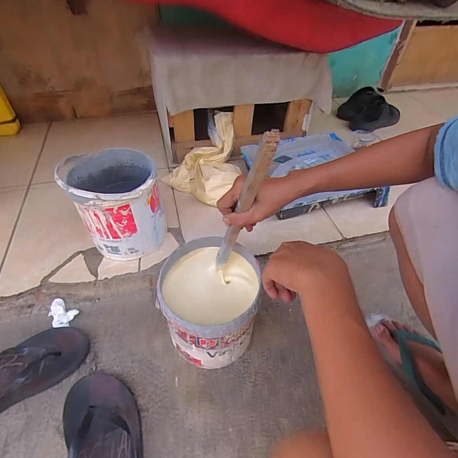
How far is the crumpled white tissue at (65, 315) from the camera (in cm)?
59.8
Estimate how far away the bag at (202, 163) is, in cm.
82.2
